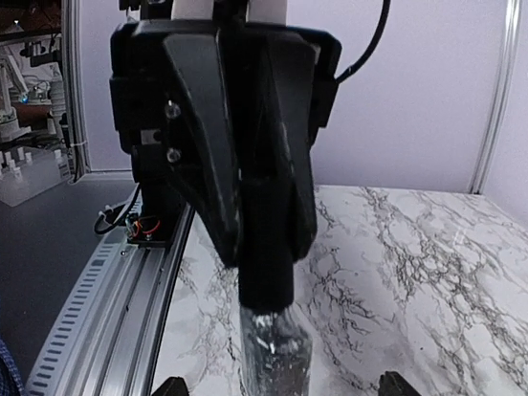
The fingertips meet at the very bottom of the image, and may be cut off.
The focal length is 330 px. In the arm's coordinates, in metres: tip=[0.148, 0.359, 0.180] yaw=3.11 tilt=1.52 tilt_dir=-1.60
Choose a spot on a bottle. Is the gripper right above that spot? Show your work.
Bottle: at (275, 343)
Spot straight below the gripper: (283, 394)
Error right in the image ≈ -0.004 m
Error up in the image ≈ 0.000 m
Image right, in the arm's axes = (cos(yaw), sin(yaw)) = (cos(3.11), sin(3.11)) = (-1.000, 0.032)
Image up, in the arm's axes = (-sin(yaw), cos(yaw)) = (-0.032, -1.000)
Move = error right × image right + error up × image up = -0.004 × (-1.000, 0.032) + 0.000 × (-0.032, -1.000) = (0.004, 0.000) m
Target = tip + move = (0.148, 0.359) + (0.004, 0.000) = (0.152, 0.359) m
Distance to move = √(0.004² + 0.000²) = 0.004 m
Lined up (within 0.02 m)? 0.004 < 0.02, so yes
